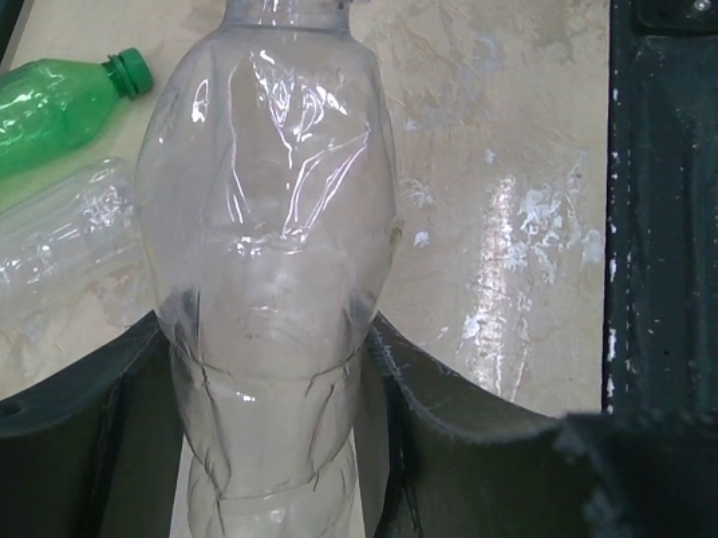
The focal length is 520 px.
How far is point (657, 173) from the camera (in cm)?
31.2
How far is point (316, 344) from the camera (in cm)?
9.2
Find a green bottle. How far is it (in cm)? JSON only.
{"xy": [46, 109], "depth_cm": 32.4}
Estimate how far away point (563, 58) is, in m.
0.345
